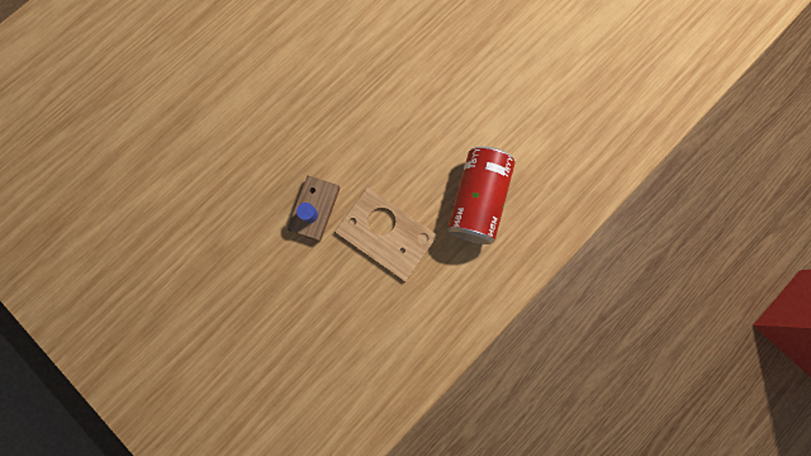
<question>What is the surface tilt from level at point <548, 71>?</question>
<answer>0°</answer>
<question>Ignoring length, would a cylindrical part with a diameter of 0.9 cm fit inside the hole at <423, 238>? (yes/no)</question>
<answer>yes</answer>
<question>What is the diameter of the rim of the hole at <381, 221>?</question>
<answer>4.0 cm</answer>
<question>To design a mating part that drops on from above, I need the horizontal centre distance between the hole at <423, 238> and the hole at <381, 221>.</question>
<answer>6.4 cm</answer>
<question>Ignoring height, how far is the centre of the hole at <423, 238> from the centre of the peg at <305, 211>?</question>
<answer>16.2 cm</answer>
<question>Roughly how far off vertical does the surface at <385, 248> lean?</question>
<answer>90°</answer>
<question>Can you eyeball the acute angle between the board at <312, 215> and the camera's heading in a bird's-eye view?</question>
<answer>18°</answer>
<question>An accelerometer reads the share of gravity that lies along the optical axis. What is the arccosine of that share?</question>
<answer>9°</answer>
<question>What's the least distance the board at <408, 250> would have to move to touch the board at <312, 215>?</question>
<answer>1.5 cm</answer>
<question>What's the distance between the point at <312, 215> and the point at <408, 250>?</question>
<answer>14.1 cm</answer>
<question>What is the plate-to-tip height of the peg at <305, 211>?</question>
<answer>2.8 cm</answer>
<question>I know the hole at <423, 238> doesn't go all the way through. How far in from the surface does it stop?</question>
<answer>0.3 cm</answer>
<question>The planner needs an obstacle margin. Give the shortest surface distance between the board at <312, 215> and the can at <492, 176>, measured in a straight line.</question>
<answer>16.4 cm</answer>
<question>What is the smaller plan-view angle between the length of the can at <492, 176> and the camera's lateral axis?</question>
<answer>74°</answer>
